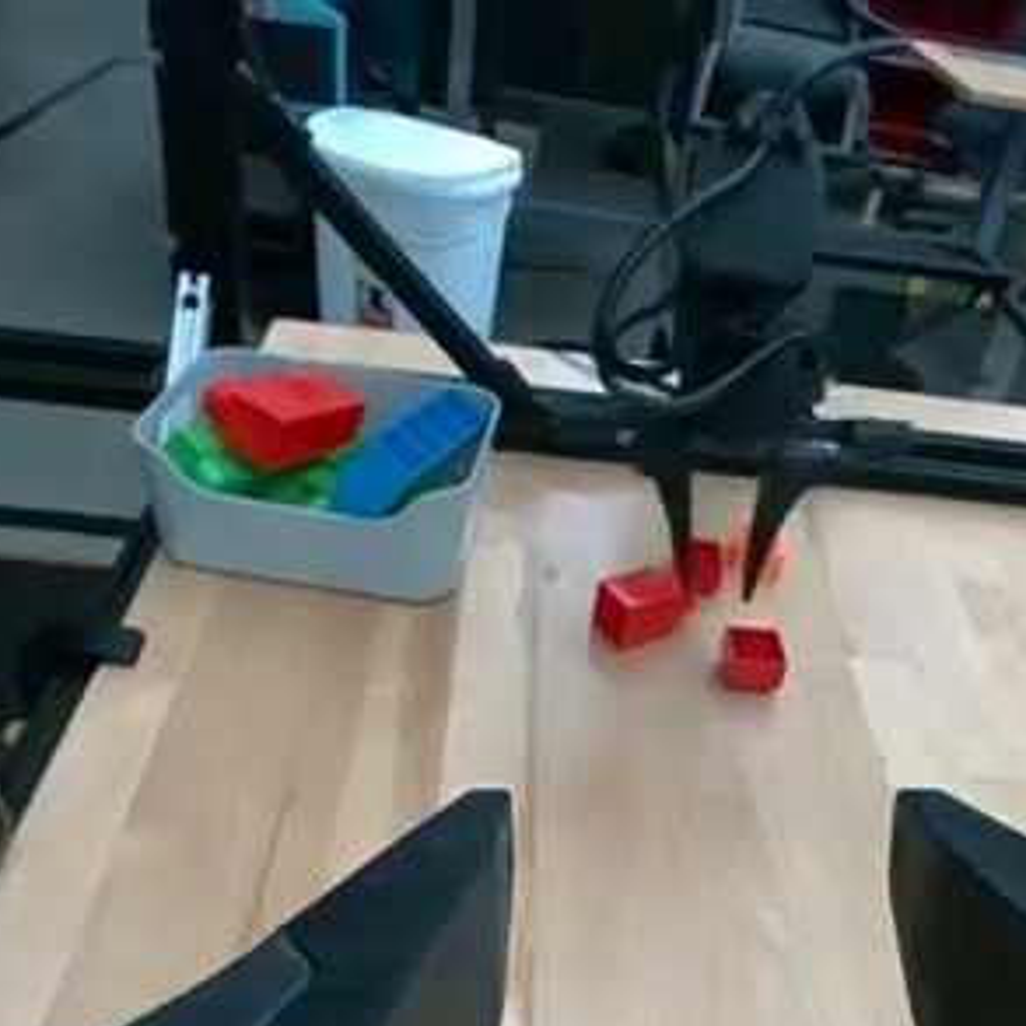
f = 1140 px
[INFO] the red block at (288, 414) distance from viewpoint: 0.653 m
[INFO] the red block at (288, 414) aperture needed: 0.085 m
